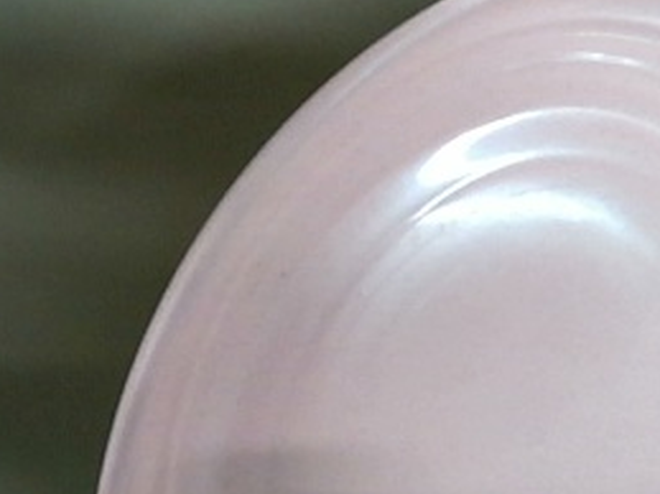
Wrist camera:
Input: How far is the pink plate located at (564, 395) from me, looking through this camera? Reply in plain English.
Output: Around 9.7 inches.
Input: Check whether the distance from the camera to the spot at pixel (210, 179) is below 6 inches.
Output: No
